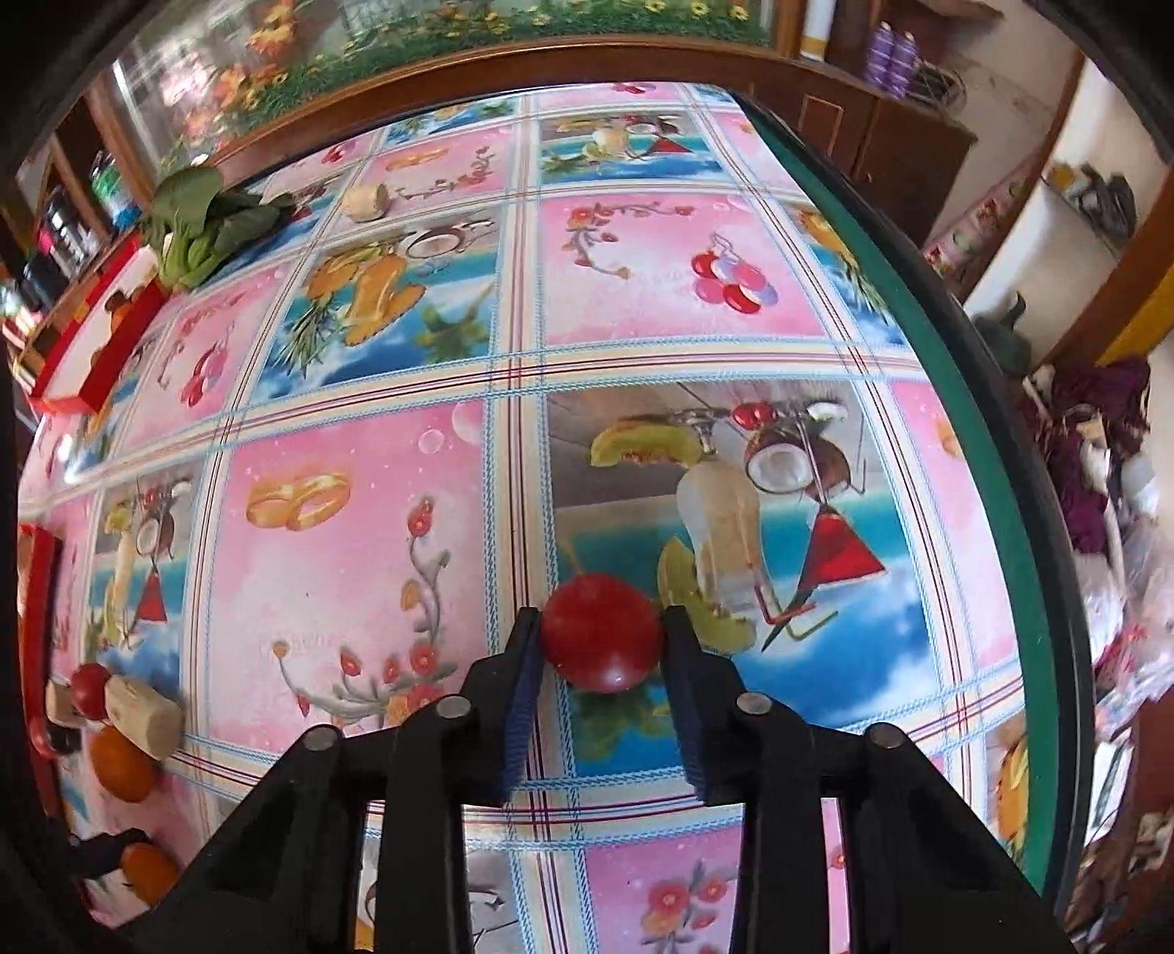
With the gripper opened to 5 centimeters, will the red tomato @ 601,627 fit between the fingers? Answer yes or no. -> Yes.
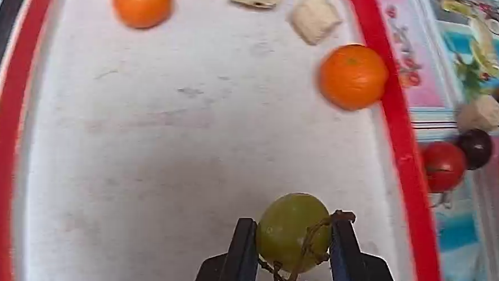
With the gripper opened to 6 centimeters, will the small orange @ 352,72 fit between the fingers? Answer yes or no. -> Yes.
